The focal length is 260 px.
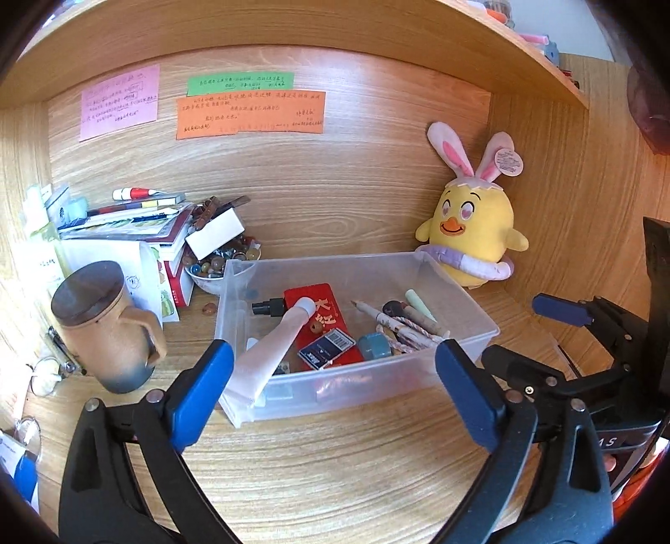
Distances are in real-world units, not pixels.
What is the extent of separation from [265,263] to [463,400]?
0.247 m

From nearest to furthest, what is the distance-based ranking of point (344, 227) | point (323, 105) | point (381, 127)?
point (323, 105), point (381, 127), point (344, 227)

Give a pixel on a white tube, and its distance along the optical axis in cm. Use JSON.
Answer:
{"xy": [275, 343], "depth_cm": 18.5}

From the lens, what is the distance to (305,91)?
28.7 centimetres

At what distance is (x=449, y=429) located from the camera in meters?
0.194

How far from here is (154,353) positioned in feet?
0.670

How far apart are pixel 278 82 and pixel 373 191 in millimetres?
227

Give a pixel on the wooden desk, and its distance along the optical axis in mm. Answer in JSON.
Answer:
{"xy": [335, 469], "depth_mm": 163}

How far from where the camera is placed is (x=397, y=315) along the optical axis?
295mm

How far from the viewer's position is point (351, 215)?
41.3cm

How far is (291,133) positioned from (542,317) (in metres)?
0.484

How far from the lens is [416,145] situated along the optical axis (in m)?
0.375

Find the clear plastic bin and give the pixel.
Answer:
(377, 382)

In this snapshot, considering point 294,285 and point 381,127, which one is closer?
point 294,285

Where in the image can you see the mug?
(111,325)

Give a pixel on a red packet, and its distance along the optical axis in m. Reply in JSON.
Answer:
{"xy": [323, 322], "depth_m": 0.263}

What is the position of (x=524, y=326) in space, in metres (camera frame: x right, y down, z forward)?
(0.298, 0.088, 0.318)

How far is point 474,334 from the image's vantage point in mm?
241

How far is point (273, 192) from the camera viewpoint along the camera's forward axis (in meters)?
0.357

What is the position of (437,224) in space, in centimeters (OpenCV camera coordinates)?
(16.7, -7.4, 38.9)

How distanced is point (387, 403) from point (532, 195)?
15.03 inches

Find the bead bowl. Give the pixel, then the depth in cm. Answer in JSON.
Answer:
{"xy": [209, 273], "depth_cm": 29.5}

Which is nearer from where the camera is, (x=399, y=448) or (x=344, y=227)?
(x=399, y=448)
